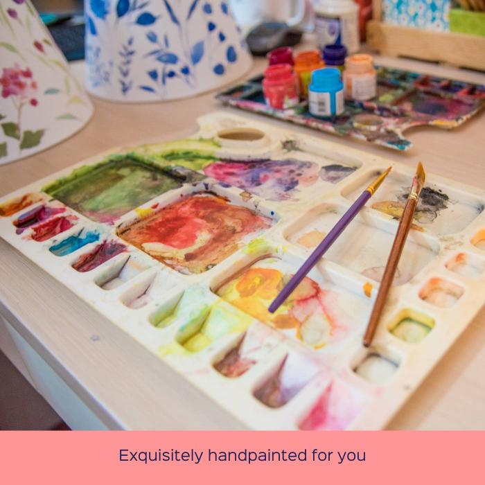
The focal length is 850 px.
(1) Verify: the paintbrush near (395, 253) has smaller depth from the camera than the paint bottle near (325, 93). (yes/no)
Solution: yes
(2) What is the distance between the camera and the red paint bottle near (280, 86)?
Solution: The camera is separated from the red paint bottle near (280, 86) by 41.3 in.
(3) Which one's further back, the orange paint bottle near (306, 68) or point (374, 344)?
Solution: Between the orange paint bottle near (306, 68) and point (374, 344), the object deeper in the scene is the orange paint bottle near (306, 68).
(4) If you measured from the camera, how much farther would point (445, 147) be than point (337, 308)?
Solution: The camera's distance to point (445, 147) is greater than its distance to point (337, 308) by 8.4 in.
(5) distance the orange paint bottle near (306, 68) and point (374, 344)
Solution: As the crow flies, the orange paint bottle near (306, 68) to point (374, 344) is 19.2 in.
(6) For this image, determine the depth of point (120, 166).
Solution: Along the camera's viewing axis, point (120, 166) is 38.1 in out.
